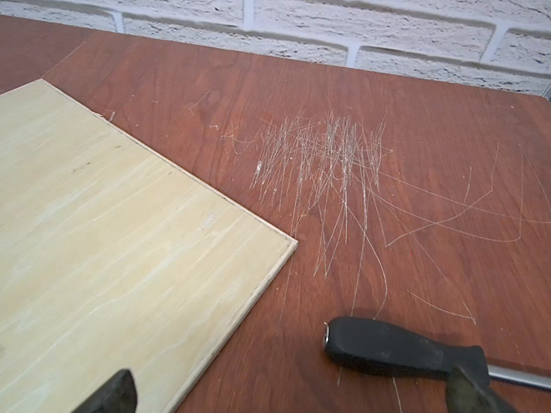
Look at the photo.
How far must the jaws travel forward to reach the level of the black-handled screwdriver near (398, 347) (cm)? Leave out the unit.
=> 5.5
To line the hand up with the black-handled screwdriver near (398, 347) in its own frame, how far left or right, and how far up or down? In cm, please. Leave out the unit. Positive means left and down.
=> -5.4, 4.7
